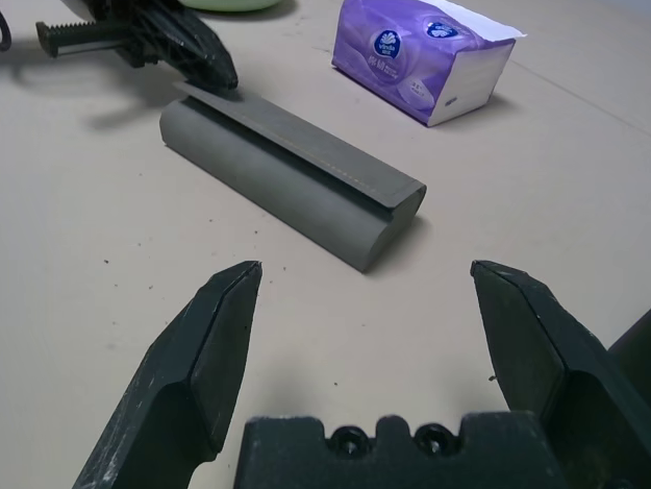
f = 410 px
- lens-to-point (577, 359) distance: 8 cm
- lens-to-point (375, 118) distance: 33 cm
- lens-to-point (327, 400) distance: 16 cm
- lens-to-point (433, 208) distance: 26 cm
- lens-to-point (527, 308) distance: 9 cm
- lens-to-point (318, 70) distance: 37 cm
- point (263, 55) observed depth: 38 cm
